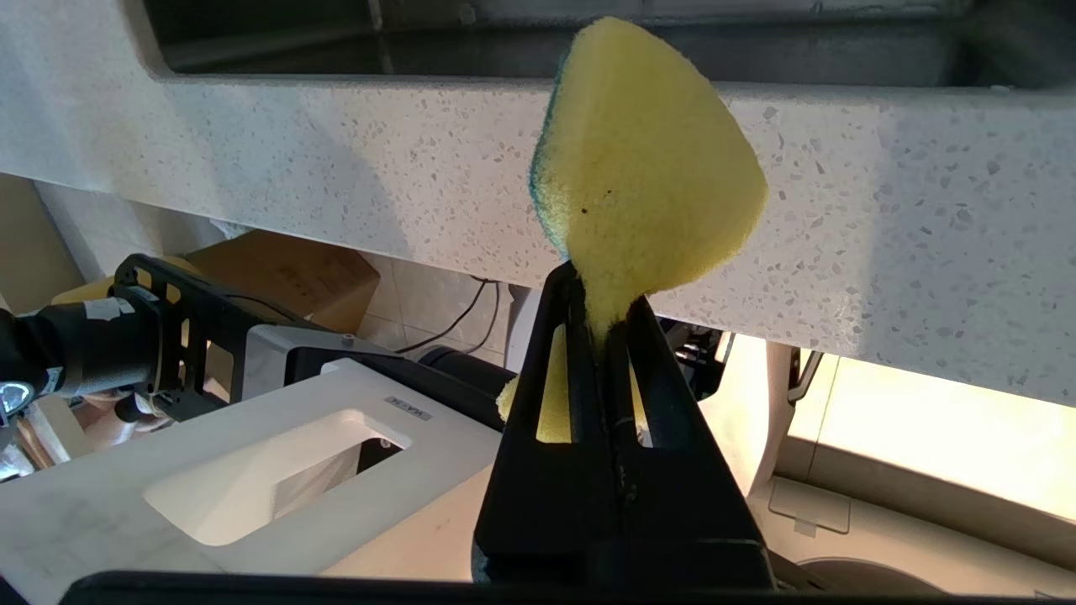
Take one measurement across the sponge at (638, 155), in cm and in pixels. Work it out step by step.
Actual span ≈ 5.4 cm
Endpoints: (541, 219), (722, 101)
Apparent span = √((722 − 541)² + (219 − 101)²) = 216 px
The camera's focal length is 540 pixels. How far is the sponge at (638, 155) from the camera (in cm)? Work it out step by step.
Distance = focal length × actual span ÷ apparent span = 540 × 5.4 ÷ 216 = 13.5 cm
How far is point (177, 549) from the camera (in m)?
0.234
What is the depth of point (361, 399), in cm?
39.9
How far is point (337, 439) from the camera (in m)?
0.385
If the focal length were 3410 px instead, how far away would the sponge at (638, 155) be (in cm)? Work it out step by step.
Distance = focal length × actual span ÷ apparent span = 3410 × 5.4 ÷ 216 = 85.2 cm
